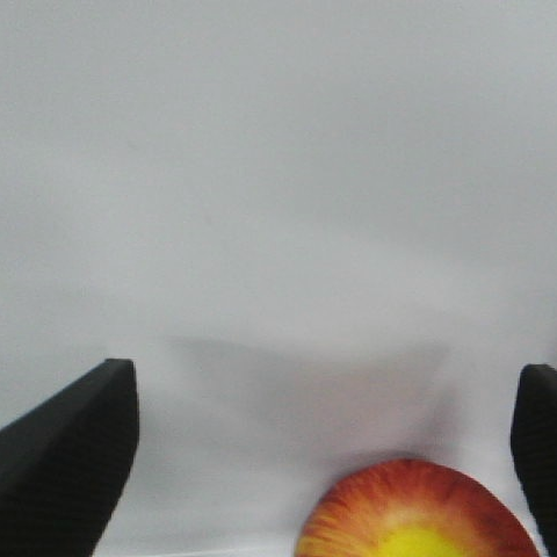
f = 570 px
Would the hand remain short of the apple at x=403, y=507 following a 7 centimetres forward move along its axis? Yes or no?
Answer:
No.
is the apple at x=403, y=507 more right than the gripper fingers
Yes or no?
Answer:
Yes.
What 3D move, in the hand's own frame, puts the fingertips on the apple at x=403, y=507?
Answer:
2.2 centimetres right, then 6.3 centimetres down, then 3.5 centimetres forward.
